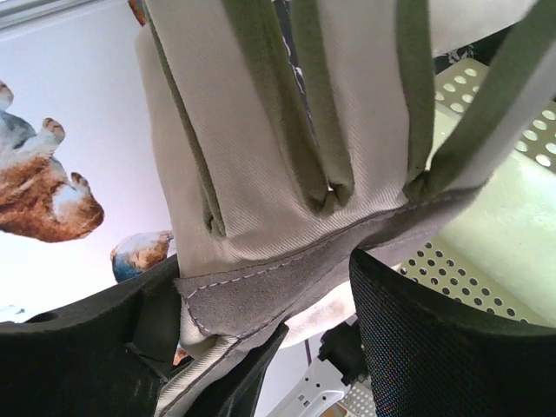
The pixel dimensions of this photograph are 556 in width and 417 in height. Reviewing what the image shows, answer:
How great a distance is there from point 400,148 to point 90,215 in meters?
0.689

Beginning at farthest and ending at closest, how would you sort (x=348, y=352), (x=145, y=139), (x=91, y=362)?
(x=145, y=139) → (x=348, y=352) → (x=91, y=362)

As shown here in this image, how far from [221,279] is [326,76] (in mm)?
70

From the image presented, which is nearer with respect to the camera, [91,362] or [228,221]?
[91,362]

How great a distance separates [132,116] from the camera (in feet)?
2.316

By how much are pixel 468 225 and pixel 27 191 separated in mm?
710

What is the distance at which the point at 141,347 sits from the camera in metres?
0.088

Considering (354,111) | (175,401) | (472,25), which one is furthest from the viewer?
(472,25)

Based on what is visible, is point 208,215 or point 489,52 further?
point 489,52

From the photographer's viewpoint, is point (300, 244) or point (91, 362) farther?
point (300, 244)

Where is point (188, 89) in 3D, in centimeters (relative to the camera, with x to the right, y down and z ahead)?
(-2.4, -3.3, 9.0)

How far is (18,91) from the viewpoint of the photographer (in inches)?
24.20

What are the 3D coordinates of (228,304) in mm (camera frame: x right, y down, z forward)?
(-17, 32, 117)

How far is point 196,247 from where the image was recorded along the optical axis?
11.3cm

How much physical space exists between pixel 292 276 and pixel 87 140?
2.258 feet

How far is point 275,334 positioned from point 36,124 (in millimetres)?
685

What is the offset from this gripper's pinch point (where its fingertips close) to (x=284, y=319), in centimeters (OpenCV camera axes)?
(0.5, 2.8, 0.4)

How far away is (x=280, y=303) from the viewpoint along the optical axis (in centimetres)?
12.2

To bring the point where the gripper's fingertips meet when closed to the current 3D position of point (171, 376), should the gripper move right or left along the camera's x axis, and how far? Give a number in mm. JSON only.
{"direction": "left", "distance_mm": 33}

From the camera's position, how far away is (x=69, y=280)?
25.25 inches

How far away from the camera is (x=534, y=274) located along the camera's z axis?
0.328m

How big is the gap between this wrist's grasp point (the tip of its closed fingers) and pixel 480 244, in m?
0.300

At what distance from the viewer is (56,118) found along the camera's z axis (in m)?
0.641

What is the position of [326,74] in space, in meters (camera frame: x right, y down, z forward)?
(0.013, -0.038, 0.093)

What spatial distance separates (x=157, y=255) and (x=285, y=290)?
658 millimetres

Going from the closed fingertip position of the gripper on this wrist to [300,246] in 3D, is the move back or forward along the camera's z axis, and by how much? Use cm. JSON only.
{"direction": "back", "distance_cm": 3.7}

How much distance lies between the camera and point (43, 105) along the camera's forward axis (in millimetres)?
631
